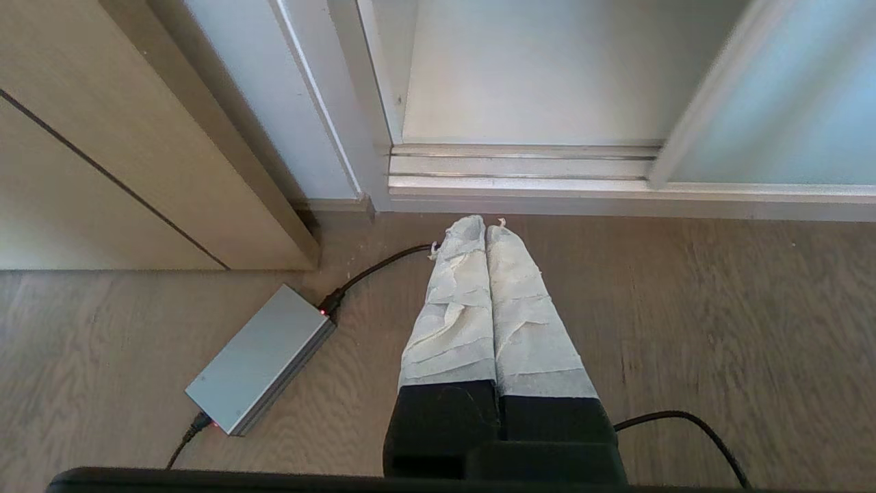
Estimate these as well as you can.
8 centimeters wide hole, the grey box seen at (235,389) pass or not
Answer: no
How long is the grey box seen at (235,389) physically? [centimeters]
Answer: about 21.0 centimeters
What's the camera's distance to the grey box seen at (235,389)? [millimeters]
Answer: about 651 millimeters
